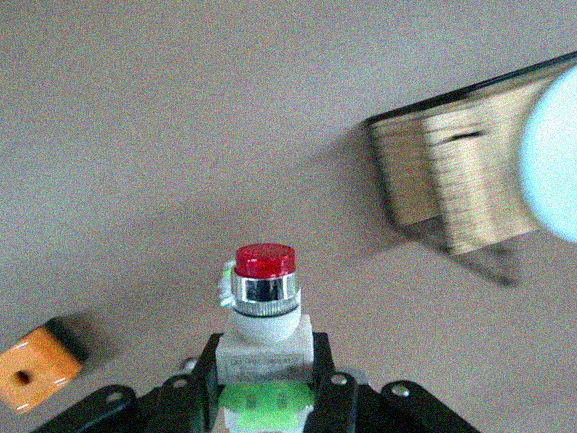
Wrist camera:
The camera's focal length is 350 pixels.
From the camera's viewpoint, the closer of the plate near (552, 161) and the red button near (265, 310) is the red button.
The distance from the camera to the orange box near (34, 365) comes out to 42.9 cm.
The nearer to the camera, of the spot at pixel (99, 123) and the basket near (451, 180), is the basket near (451, 180).
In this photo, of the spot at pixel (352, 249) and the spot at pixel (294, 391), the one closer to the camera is the spot at pixel (294, 391).
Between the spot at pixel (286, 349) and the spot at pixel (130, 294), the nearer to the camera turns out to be the spot at pixel (286, 349).
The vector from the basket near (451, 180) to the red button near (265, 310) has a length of 27.4 cm.
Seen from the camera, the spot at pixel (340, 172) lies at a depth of 48.6 cm.
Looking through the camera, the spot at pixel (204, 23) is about 43.3 cm away.
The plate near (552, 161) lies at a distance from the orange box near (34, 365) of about 62.7 cm.
